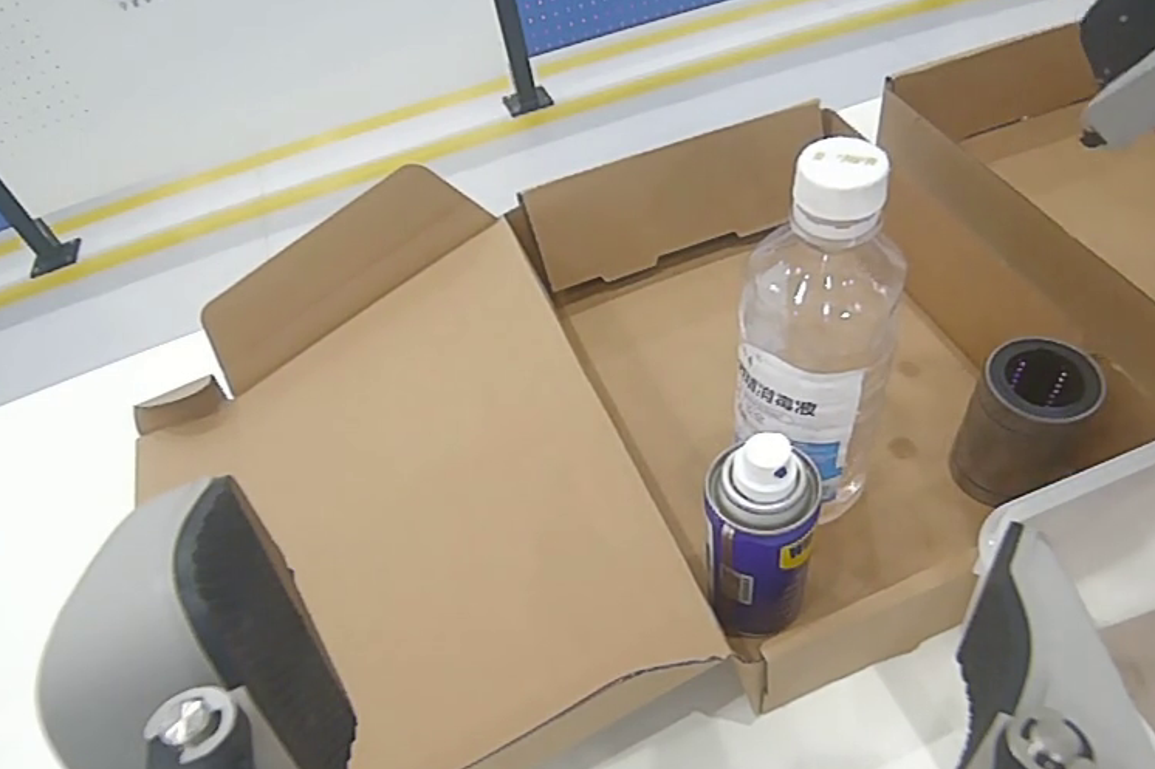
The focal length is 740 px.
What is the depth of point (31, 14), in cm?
170.4
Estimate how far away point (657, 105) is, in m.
2.152
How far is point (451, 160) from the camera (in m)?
2.126
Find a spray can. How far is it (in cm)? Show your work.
Position in the image: (762, 492)
Edges: (708, 534), (812, 534)
Apparent span = 812 - 708 = 104 px
Real span ~ 3.9 cm
Depth = focal length * real span / apparent span = 740 * 3.9 / 104 = 27.8 cm
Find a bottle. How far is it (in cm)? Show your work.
Position in the image: (824, 283)
Edges: (740, 313), (895, 339)
Apparent span = sqrt((895 - 740)**2 + (339 - 313)**2) = 157 px
Real span ~ 5.9 cm
Depth = focal length * real span / apparent span = 740 * 5.9 / 157 = 27.8 cm
